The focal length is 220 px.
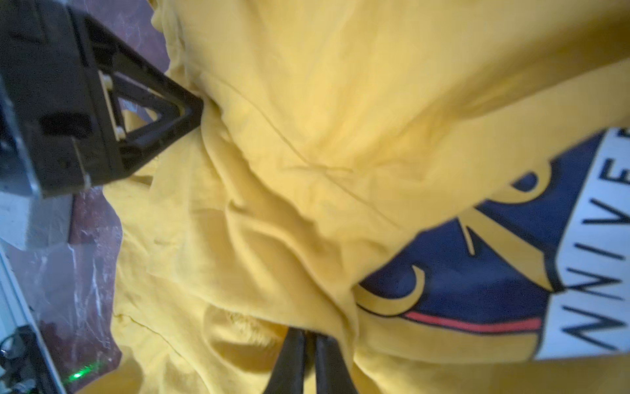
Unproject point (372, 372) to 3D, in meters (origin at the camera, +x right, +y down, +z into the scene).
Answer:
(0.030, 0.075, 0.102)

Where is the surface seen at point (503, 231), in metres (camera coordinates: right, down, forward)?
(0.077, 0.012, 0.087)

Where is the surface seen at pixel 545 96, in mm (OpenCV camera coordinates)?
(83, -33, 77)

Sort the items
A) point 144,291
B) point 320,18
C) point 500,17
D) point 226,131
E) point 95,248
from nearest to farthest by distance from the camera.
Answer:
point 500,17
point 320,18
point 226,131
point 144,291
point 95,248

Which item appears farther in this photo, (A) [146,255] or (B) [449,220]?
(A) [146,255]

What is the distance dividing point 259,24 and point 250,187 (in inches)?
3.16

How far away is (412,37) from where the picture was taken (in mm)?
87

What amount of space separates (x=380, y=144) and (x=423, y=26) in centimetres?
4.4

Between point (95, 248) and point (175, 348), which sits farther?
point (95, 248)

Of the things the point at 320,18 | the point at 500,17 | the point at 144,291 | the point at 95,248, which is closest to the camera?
the point at 500,17

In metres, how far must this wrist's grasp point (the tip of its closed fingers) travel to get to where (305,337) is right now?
0.012

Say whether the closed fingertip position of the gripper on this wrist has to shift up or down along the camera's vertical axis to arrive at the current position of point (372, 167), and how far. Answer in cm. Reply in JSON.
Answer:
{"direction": "up", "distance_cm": 6.3}

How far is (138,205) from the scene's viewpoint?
173mm

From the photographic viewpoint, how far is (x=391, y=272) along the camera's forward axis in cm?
10.3

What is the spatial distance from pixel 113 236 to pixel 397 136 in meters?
0.265

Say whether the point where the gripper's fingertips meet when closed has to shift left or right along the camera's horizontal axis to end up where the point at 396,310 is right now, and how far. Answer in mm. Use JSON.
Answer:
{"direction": "right", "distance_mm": 42}

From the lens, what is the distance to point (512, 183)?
85mm

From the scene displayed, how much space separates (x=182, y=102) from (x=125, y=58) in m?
0.037

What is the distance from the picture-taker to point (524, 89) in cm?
8.2

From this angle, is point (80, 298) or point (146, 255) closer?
point (146, 255)

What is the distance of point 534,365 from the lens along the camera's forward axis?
8.0 centimetres

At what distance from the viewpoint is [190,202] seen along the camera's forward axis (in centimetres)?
13.0

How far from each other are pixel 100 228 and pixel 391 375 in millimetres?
285

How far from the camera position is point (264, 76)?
0.386 feet

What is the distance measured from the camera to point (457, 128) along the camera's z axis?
86 mm

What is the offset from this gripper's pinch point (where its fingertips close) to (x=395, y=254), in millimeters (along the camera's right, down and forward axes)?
(41, -26, 7)

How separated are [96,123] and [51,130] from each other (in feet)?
0.046
